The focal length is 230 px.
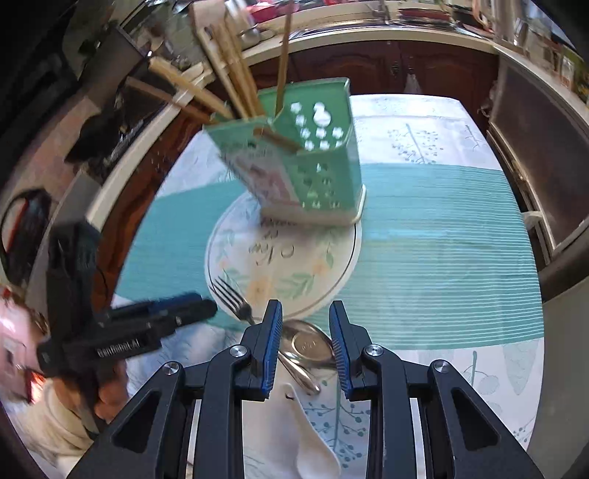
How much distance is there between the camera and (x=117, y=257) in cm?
42.0

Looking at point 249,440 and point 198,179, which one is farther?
point 198,179

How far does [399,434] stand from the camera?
0.040 m

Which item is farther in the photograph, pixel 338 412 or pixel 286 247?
pixel 286 247

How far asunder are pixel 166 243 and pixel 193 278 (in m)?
0.114

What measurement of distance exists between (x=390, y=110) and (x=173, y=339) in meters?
0.509

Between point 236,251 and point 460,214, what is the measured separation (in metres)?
0.276

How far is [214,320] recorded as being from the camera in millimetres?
239

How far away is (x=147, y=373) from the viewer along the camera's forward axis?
0.231m

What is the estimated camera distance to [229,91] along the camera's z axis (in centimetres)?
17.7

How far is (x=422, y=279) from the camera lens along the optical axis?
0.194 metres

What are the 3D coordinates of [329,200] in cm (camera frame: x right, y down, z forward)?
(2.7, -5.4, 22.5)

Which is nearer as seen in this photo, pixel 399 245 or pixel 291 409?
pixel 291 409

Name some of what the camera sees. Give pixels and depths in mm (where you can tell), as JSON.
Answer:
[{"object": "green tableware block", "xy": [312, 174], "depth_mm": 200}, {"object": "metal spoon", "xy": [309, 345], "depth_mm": 196}, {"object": "white ceramic spoon", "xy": [317, 450]}, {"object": "metal fork", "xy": [231, 298], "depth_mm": 247}, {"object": "teal-striped cloth", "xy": [441, 240], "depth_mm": 204}]

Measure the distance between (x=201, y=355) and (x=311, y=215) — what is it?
20.8cm

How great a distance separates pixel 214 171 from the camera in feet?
1.268

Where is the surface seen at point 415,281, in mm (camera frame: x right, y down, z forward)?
(107, 27, 195)

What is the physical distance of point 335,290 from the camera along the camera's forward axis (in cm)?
21.6
